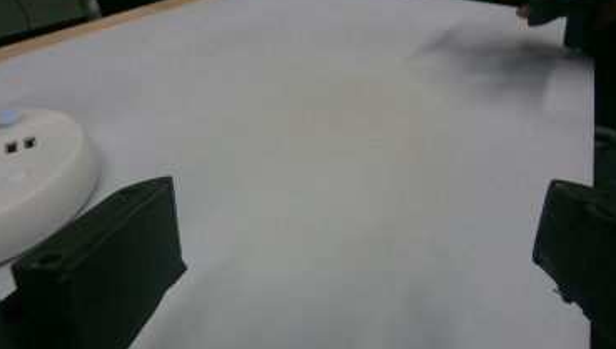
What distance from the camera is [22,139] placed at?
209mm

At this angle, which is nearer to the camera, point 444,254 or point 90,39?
point 444,254

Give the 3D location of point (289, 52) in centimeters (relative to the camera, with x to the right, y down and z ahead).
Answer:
(-1.9, -12.8, 38.2)

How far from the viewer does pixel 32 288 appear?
0.191 ft

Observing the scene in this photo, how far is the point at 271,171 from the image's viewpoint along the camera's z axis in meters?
0.234

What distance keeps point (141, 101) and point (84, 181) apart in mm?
120

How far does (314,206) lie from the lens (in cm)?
21.1

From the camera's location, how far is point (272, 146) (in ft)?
0.838

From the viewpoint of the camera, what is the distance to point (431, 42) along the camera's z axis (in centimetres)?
40.7

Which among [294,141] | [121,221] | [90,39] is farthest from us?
[90,39]

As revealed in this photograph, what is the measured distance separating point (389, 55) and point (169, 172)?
256mm

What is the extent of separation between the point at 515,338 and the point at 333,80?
0.812 ft

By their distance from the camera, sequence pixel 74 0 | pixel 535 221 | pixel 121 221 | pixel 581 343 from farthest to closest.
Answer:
1. pixel 74 0
2. pixel 535 221
3. pixel 581 343
4. pixel 121 221

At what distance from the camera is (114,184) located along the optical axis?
8.85 inches

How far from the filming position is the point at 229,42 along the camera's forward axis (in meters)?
0.401

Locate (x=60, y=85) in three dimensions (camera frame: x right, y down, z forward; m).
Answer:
(-0.214, -0.077, 0.321)

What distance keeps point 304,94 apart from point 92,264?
10.47 inches

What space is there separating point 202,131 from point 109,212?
0.202 meters

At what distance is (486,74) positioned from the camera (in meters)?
0.345

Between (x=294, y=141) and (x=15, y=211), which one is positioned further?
(x=294, y=141)

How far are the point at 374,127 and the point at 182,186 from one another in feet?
0.470

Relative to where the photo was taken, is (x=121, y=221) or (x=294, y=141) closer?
(x=121, y=221)

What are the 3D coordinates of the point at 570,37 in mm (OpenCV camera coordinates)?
(260, -136, 348)
